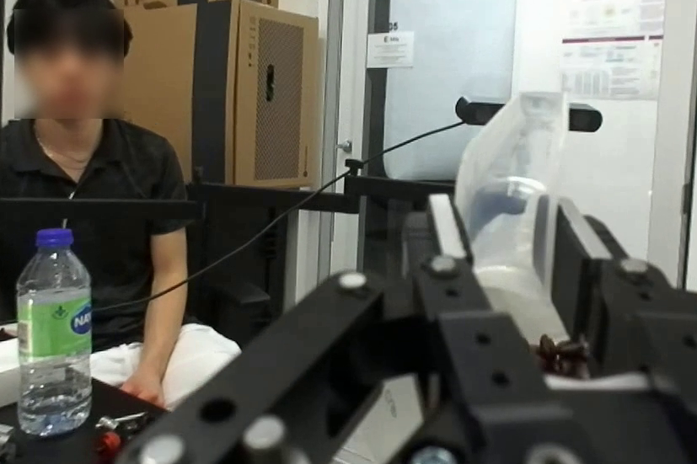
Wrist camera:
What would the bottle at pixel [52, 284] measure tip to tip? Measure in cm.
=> It's 21.1 cm long.
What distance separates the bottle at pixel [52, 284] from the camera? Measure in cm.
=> It's roughly 64.3 cm from the lens.
